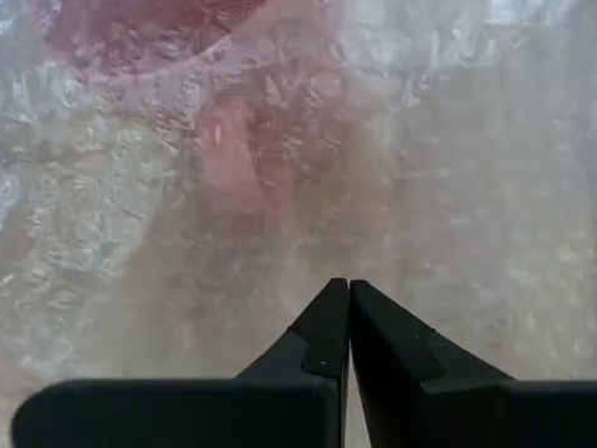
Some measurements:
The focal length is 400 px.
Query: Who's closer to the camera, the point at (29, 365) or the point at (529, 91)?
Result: The point at (529, 91).
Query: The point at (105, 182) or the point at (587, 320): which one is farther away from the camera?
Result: The point at (105, 182).
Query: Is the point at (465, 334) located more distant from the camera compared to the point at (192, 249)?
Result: No.
